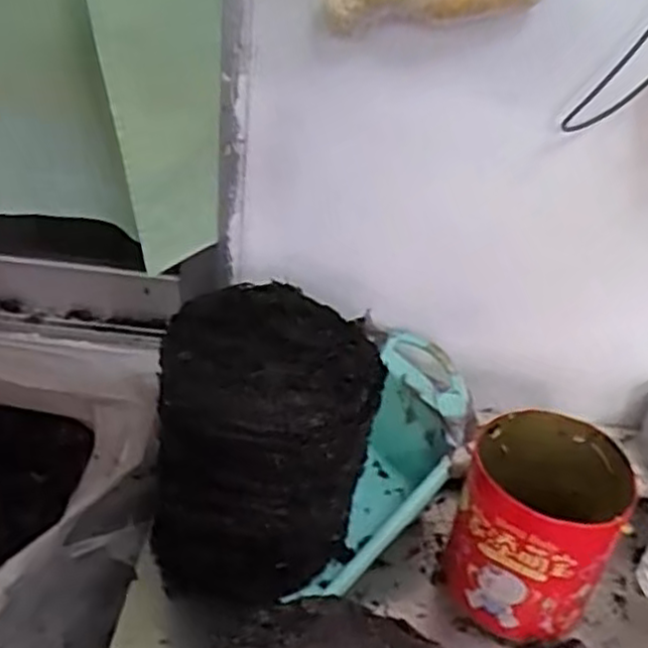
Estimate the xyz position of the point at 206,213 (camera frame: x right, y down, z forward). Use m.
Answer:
(-0.135, -0.127, 0.828)

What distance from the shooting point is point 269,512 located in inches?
26.56

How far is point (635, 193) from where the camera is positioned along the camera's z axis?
0.826 meters

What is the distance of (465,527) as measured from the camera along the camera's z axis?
74.9cm

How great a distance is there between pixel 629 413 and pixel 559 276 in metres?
0.214

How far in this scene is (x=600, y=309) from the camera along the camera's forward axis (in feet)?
3.022

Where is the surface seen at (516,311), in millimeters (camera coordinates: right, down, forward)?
(252, -16, 948)

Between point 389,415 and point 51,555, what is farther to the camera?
point 389,415

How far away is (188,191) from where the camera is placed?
79.4 cm

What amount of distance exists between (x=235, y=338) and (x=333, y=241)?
0.812 feet

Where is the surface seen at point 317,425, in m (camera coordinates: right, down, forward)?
(-0.005, 0.086, 0.620)

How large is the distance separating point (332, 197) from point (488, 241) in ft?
0.680

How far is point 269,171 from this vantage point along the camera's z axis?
2.658 ft

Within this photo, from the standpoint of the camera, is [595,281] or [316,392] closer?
[316,392]

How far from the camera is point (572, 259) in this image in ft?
2.926

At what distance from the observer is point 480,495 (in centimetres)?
72.9

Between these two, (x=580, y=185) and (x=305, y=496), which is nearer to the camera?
(x=305, y=496)

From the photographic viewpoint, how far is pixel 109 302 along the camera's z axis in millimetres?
962

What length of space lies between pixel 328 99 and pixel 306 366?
29.2cm

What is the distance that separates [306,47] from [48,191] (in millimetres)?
321

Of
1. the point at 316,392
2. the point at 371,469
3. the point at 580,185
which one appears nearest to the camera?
the point at 316,392

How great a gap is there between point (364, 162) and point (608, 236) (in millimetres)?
310

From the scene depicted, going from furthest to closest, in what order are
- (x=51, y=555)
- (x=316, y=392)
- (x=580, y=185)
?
(x=580, y=185)
(x=51, y=555)
(x=316, y=392)
